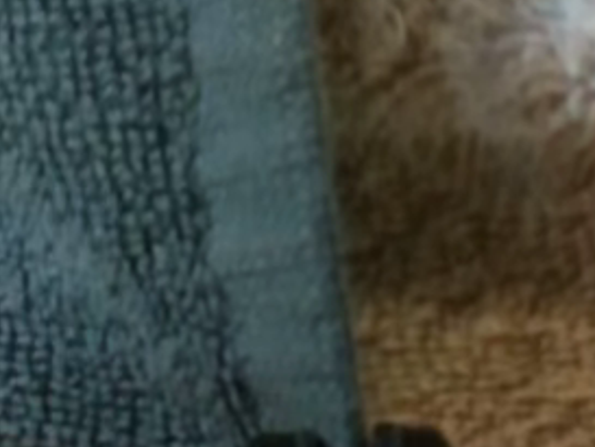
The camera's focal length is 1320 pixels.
**I'd like the distance from the camera to the surface at (474, 426).
A: 26.5 cm
B: 14.5 cm
C: 4.4 cm
D: 8.0 cm**
B

**What's the spatial distance between the surface at (474, 426) and the surface at (319, 164)?
A: 3.8 cm
B: 2.7 cm**
A

**How far off is the surface at (474, 182) from the surface at (197, 92)?**
3.1 cm

**the depth at the surface at (280, 114)?
A: 12.6 cm
B: 8.2 cm
C: 19.3 cm**
A

**How far is the surface at (280, 260) away from the surface at (280, 114)?**
1.4 cm

